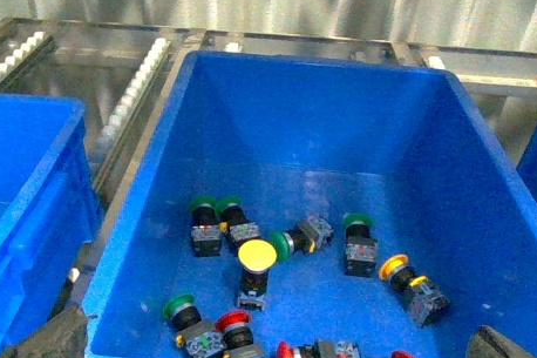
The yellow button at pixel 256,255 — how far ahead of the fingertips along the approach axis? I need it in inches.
Roughly 14.0 inches ahead of the tips.

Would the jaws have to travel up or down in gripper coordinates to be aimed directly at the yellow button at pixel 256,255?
You'd move down.

